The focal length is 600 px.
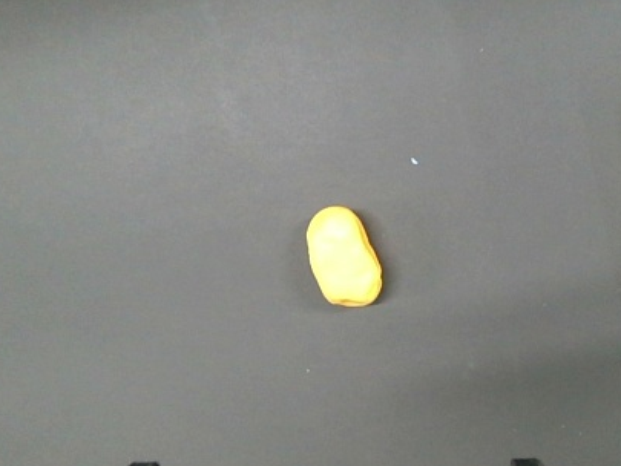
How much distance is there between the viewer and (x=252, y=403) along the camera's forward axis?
588mm

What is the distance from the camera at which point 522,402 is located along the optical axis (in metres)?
0.551

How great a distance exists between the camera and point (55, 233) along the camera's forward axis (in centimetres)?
59.7

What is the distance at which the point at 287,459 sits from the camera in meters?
0.588

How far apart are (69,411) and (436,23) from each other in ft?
1.691

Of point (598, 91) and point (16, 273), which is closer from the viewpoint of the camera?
point (598, 91)

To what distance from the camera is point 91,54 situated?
0.575m

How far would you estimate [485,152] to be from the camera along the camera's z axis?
534 millimetres

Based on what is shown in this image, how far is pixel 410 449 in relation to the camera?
22.46 inches

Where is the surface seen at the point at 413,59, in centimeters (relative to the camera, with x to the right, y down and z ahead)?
(9.3, -15.5, 53.6)

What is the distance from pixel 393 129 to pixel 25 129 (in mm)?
343

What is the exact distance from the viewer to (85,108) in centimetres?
58.1

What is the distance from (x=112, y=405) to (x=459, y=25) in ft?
1.615

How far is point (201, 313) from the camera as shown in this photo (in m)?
0.586

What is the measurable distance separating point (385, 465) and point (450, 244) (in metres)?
0.230

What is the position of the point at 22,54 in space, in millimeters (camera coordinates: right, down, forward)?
(-261, -162, 584)

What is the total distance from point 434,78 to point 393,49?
0.148 feet

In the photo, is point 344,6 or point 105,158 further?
point 105,158

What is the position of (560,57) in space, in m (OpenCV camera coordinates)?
(0.223, -0.156, 0.518)

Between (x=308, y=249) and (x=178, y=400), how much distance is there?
210mm

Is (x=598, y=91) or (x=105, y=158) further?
(x=105, y=158)
